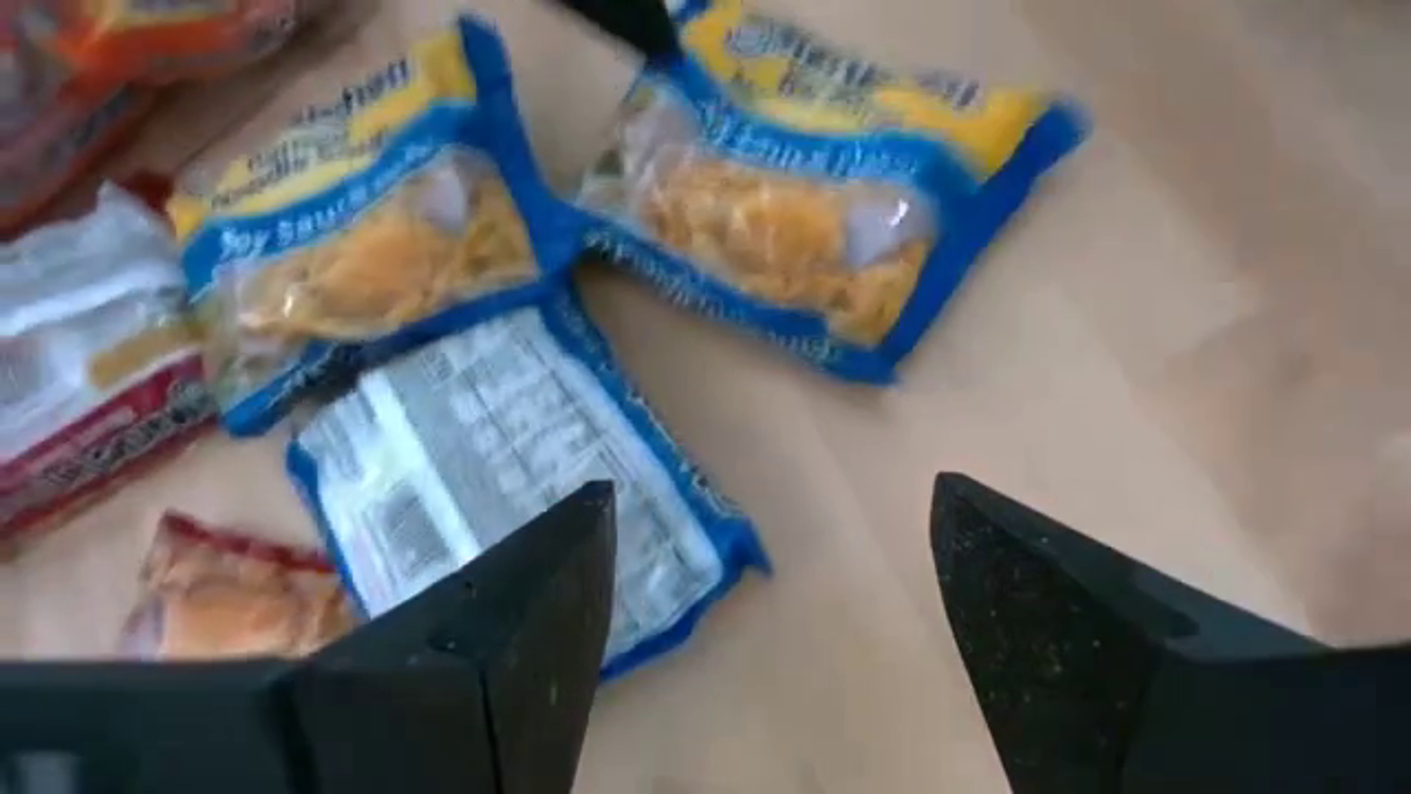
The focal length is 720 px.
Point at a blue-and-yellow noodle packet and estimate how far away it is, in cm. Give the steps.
Pixel: (810, 179)
Edge pixels: (631, 90), (979, 252)
Span in pixels = √((979 − 631)² + (252 − 90)²) = 384 px
Real span ≈ 12.7 cm
Distance = focal length × real span ÷ span in pixels = 720 × 12.7 ÷ 384 = 23.8 cm
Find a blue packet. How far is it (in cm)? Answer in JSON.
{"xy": [501, 417], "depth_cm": 21.4}
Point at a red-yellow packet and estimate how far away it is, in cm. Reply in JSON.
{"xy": [248, 598], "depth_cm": 22.4}
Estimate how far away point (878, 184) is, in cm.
21.3
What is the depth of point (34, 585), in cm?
25.8
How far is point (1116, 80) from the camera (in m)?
0.253
